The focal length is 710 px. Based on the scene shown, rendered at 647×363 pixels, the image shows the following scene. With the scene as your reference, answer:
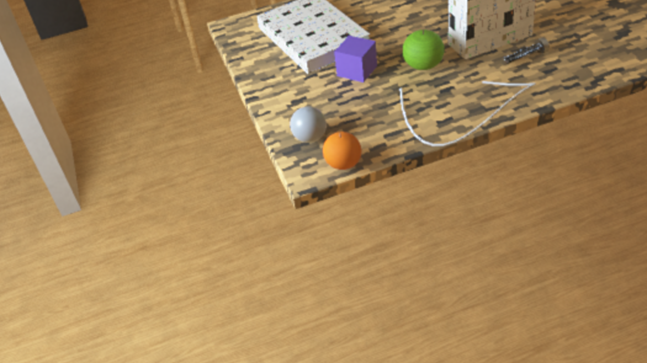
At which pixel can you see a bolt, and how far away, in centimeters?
[536, 47], 141.8 centimeters

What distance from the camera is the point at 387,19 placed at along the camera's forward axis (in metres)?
1.587

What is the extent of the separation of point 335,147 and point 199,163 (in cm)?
153.0

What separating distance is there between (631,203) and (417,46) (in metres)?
1.269

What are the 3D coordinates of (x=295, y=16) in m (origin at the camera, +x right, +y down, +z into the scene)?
(-0.063, -0.369, 1.575)

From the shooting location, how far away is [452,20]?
143.4 centimetres

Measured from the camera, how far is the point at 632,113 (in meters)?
2.611

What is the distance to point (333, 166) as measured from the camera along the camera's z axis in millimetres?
1235

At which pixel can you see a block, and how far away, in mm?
[355, 58], 1396 mm

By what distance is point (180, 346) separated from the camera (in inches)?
82.76

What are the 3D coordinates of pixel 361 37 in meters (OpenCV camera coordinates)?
(0.080, -0.304, 1.488)

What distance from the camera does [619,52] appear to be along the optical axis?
1.413m

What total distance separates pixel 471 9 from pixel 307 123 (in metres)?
0.402

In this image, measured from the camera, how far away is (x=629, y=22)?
4.855ft

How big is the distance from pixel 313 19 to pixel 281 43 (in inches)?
3.77

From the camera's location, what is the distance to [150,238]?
7.935ft
